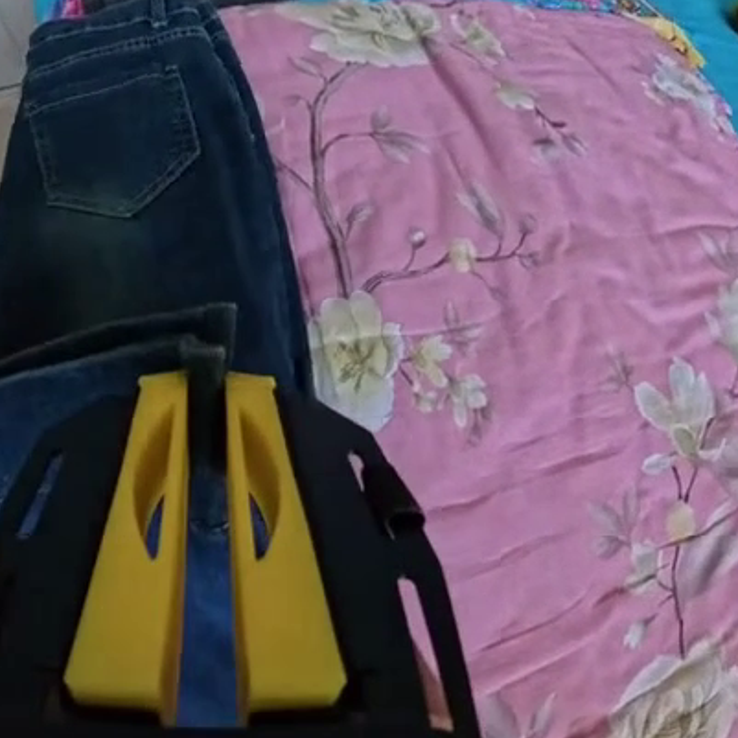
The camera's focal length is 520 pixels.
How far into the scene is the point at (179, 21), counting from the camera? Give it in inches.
Around 14 inches
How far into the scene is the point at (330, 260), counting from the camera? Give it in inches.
Around 14 inches
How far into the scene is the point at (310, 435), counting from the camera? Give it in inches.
Around 4 inches
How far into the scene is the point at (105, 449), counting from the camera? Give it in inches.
Around 3 inches
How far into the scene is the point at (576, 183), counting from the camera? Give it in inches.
Around 17 inches
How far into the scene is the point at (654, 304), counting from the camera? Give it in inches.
Around 17 inches
